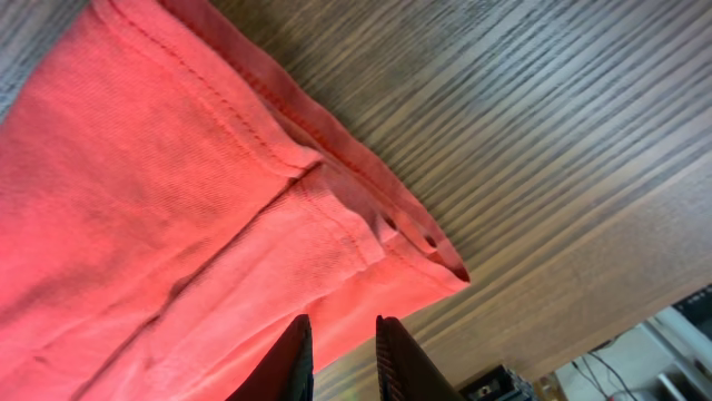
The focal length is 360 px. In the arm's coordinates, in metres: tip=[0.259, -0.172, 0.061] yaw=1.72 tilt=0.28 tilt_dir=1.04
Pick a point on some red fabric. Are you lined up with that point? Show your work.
Red fabric: pixel (206, 217)
Spot straight below the gripper: (320, 202)
Gap right in the image: about -0.045 m
Gap up in the image: about -0.005 m
Image right, in the arm's axes = (cos(yaw), sin(yaw)) = (cos(1.72), sin(1.72)) = (-0.149, 0.989)
Image up, in the arm's axes = (-sin(yaw), cos(yaw)) = (-0.989, -0.149)
Move = gap right * image right + gap up * image up = -0.045 * (-0.149, 0.989) + (-0.005) * (-0.989, -0.149) = (0.012, -0.044) m
New position = tip + move = (0.259, -0.172) + (0.012, -0.044) = (0.271, -0.216) m
Distance to move = sqrt(0.012^2 + (-0.044)^2) = 0.046 m
Lined up (within 0.02 m)? 0.046 >= 0.02, so no
